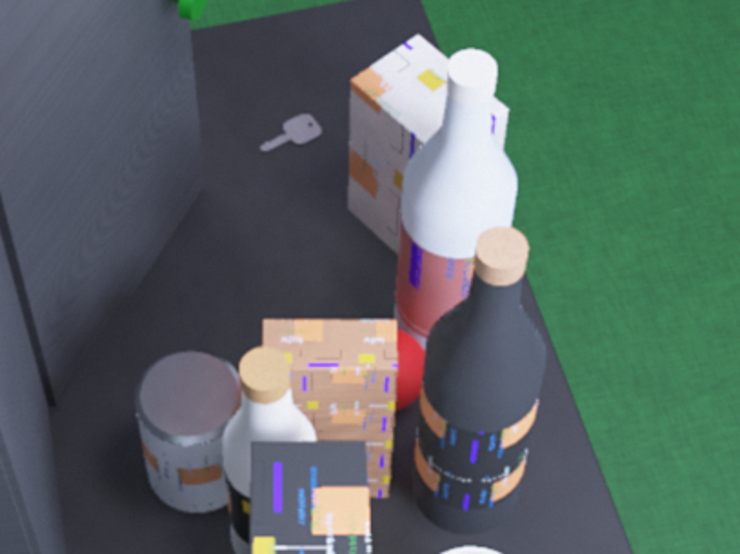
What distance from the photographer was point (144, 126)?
1.196m

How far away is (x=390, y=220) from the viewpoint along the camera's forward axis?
4.285ft

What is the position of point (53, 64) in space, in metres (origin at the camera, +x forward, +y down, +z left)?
(1.022, -0.131, 0.194)

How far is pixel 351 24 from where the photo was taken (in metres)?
1.466

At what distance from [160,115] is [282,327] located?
226 millimetres

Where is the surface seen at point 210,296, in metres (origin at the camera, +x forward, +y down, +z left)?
(1.304, 0.016, 0.124)

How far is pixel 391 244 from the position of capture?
4.356 ft

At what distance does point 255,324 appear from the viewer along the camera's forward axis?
4.237ft

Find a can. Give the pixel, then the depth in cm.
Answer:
(188, 427), 111.5 cm

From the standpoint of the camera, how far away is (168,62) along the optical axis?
119.3 centimetres

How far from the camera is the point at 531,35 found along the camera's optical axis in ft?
7.786

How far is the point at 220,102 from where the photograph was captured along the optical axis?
4.639ft

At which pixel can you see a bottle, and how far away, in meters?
(451,198), 1.107 meters
